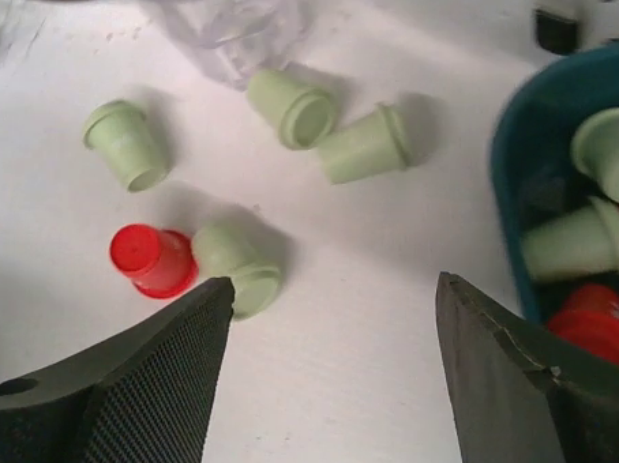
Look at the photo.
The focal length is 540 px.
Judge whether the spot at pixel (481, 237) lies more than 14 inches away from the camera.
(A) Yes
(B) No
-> B
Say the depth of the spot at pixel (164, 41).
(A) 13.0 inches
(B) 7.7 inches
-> A
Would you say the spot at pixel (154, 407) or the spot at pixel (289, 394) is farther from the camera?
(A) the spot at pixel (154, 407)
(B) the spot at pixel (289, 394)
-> B
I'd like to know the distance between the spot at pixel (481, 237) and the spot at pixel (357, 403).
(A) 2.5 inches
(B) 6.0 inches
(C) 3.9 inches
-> C
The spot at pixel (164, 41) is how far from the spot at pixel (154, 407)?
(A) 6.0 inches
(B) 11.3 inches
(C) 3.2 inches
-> B
